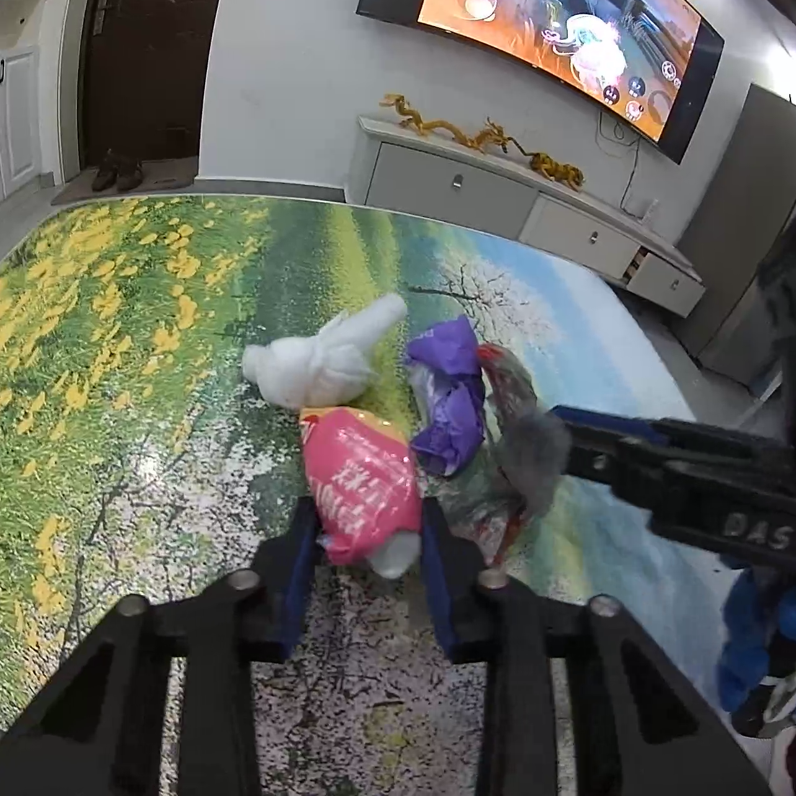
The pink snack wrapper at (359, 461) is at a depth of 11 centimetres.
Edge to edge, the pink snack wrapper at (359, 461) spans 3 centimetres.
